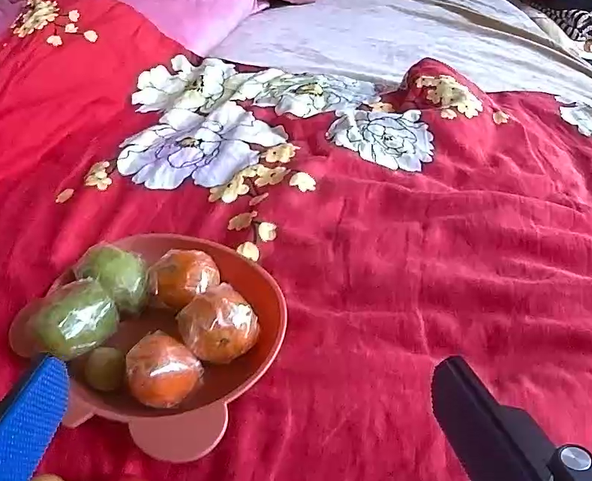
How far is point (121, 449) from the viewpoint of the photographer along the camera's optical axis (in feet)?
0.663

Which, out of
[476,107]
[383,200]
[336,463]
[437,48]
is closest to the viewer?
[336,463]

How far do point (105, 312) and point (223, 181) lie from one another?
16.3 centimetres

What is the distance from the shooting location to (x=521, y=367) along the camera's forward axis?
0.784 feet

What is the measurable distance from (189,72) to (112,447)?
489mm

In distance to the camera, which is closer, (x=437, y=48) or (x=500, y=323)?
(x=500, y=323)

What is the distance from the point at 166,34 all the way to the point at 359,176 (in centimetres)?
38.4

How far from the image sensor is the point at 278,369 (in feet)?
0.788

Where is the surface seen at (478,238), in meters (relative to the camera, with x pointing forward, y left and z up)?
(0.311, -0.131, 0.001)

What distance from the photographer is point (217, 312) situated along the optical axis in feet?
0.763

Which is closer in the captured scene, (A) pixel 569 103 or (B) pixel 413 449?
(B) pixel 413 449

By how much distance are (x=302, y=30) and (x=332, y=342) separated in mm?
732

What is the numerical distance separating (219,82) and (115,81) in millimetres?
129

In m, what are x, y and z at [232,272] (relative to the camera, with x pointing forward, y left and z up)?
(0.282, 0.039, -0.019)

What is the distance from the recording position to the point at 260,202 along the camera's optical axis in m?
0.338

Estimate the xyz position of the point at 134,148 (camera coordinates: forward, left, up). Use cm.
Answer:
(41.0, 15.1, 8.8)

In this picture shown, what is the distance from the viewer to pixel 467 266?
0.298 metres

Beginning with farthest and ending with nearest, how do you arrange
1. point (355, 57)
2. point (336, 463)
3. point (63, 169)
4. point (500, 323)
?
point (355, 57)
point (63, 169)
point (500, 323)
point (336, 463)

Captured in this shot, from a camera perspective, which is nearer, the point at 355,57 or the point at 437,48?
the point at 355,57

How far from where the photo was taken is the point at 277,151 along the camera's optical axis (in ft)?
1.304

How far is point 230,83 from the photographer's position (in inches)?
21.47

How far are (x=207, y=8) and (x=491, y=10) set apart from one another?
33.16 inches

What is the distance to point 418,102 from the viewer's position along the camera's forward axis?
48.6 centimetres
